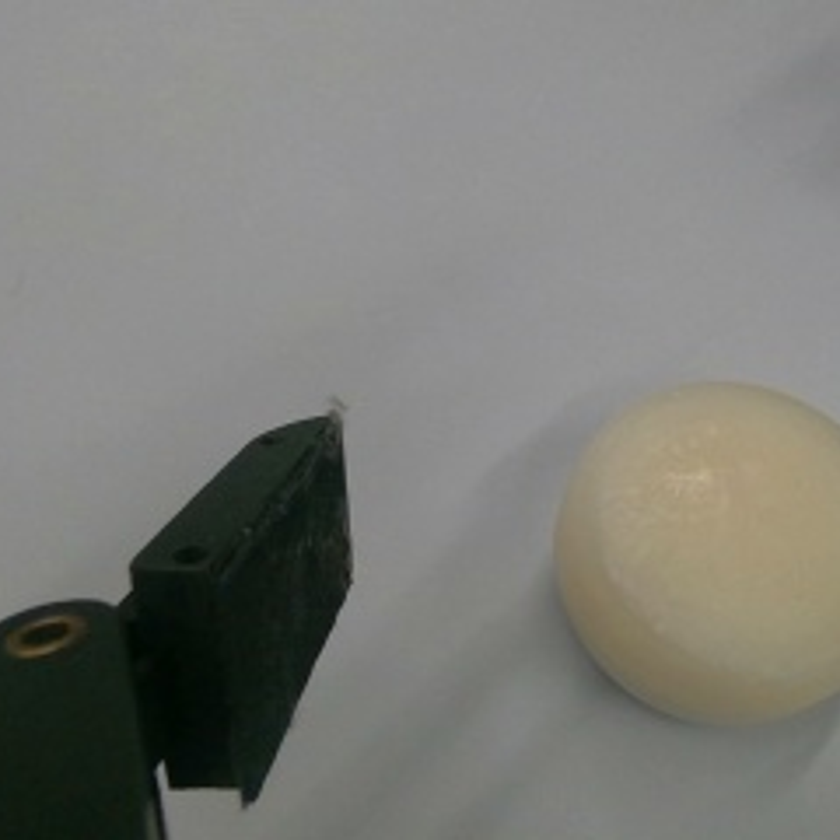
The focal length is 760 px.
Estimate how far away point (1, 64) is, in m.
0.261
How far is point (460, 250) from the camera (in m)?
0.223
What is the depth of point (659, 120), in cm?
26.3
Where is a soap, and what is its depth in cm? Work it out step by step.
Pixel: (722, 614)
Opposite edges: (695, 387), (737, 724)
Apparent size = √((737 - 695)² + (724 - 387)²) = 340 px
True size ≈ 6.5 cm
Distance from the camera = focal length · true size / apparent size = 760 · 6.5 / 340 = 14.5 cm
